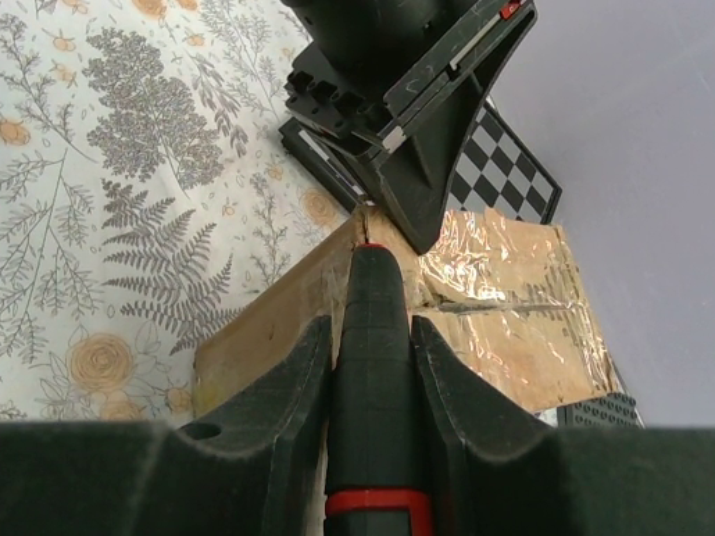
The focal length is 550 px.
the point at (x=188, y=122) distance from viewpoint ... 18.6 inches
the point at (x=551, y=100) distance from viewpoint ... 29.2 inches
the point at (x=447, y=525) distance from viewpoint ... 2.9 inches
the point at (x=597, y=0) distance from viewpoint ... 26.4 inches
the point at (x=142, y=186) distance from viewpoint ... 16.8 inches
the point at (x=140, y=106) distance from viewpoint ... 17.8 inches
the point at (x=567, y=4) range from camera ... 27.6 inches
